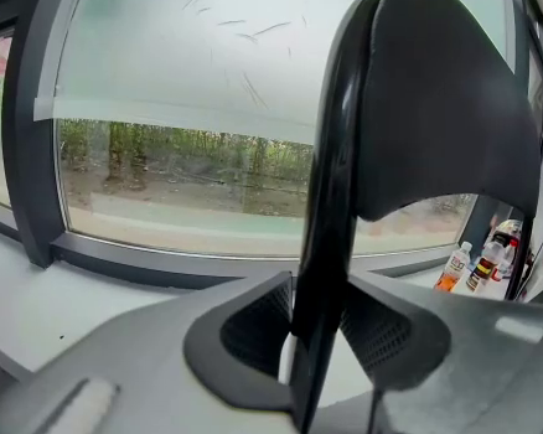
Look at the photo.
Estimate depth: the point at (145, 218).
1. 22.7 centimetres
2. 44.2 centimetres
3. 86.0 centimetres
2
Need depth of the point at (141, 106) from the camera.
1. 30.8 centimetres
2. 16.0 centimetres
1
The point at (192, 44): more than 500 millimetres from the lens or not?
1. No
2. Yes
1
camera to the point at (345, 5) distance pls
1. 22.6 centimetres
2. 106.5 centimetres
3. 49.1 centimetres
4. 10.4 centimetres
1
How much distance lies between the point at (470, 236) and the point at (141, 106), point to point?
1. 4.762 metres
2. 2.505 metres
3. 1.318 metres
3
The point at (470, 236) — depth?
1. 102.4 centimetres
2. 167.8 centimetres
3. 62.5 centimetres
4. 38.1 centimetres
3
